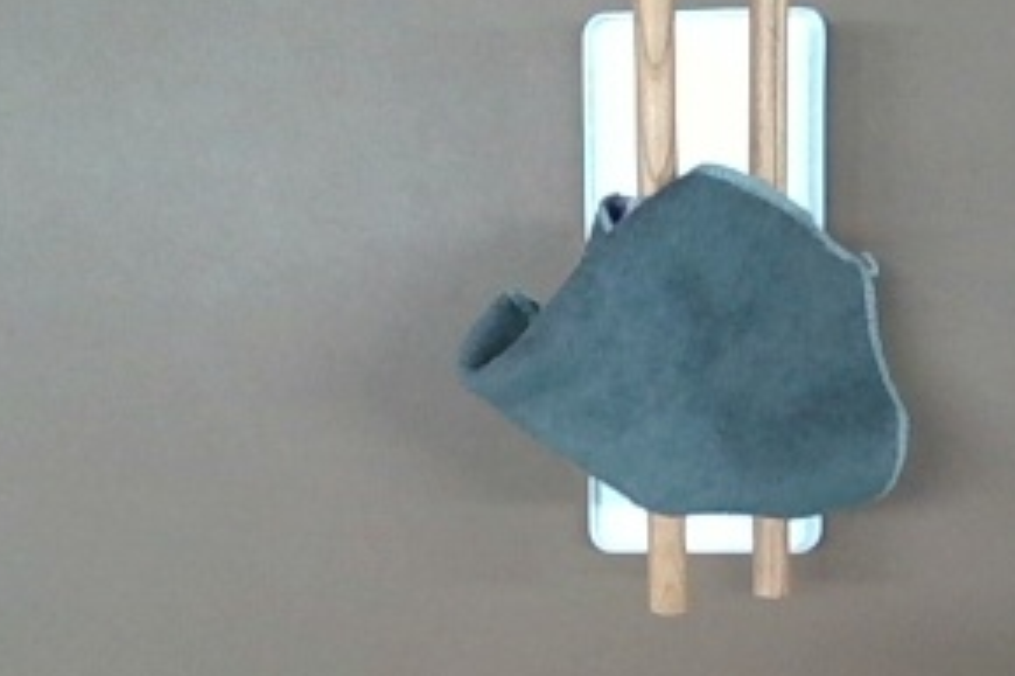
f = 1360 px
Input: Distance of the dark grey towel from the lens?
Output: 49.0 cm.
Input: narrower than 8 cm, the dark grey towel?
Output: No.
